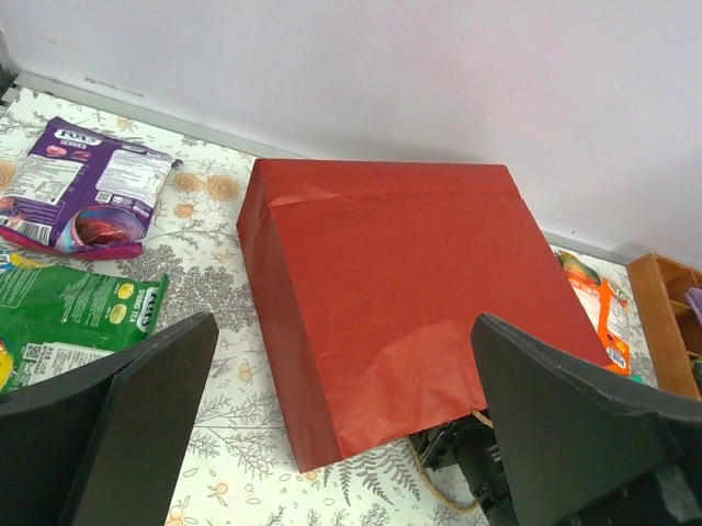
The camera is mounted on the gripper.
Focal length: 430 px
Relative to the green packet @ (67, 318), does the gripper go toward or away from it when sliding slightly right in the camera's view?

away from

If the gripper must avoid moving toward the barcode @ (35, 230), should it shift right or left in the camera image?

right

If you pan a magnifier downward starting at the photo's top edge, which of the green packet @ (67, 318) or the barcode does it pass over first?

the barcode

